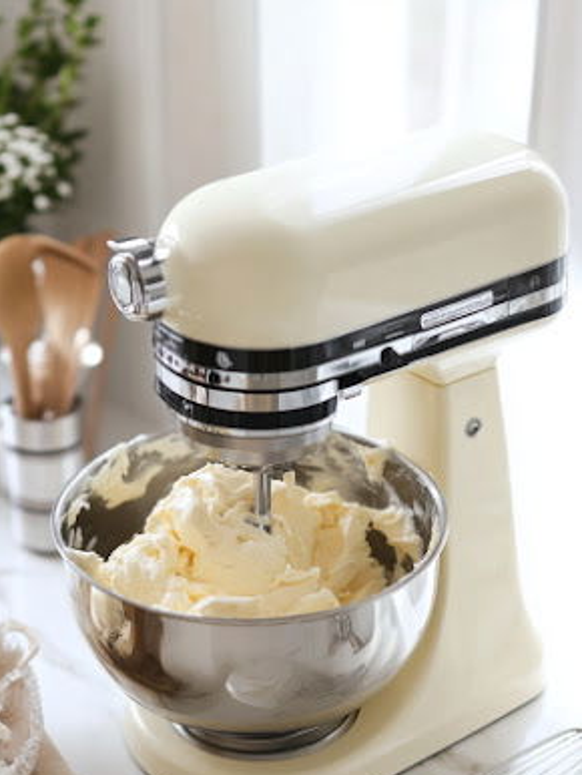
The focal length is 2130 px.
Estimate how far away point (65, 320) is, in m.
1.692
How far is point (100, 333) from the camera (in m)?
1.751
